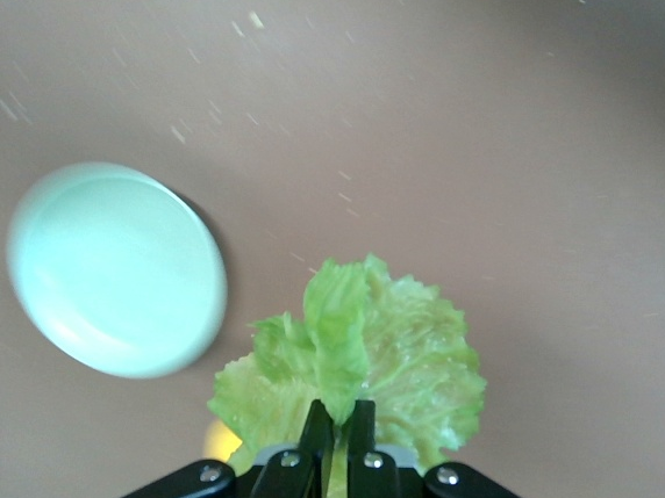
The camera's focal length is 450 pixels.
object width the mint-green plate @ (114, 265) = 227 mm.
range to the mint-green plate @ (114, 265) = 435 mm.
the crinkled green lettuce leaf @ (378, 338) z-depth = 162 mm.
